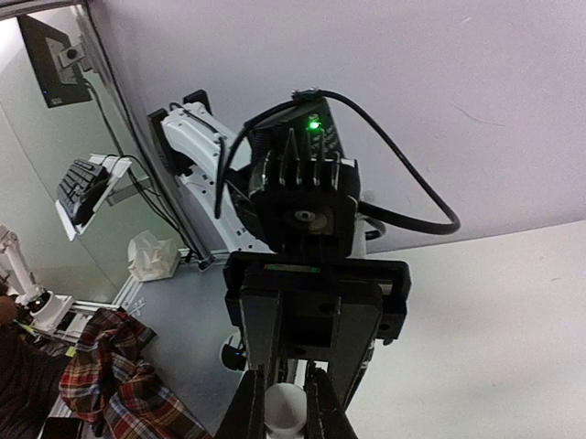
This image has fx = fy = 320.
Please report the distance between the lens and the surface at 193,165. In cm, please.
About 46.5 centimeters from the camera.

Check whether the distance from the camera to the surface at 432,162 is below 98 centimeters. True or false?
True

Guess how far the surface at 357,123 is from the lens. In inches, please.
I'd say 21.8 inches.

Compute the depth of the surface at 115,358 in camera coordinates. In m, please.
That's 0.545 meters.

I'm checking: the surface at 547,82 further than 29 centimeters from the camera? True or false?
True

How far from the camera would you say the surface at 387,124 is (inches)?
Around 21.5 inches.

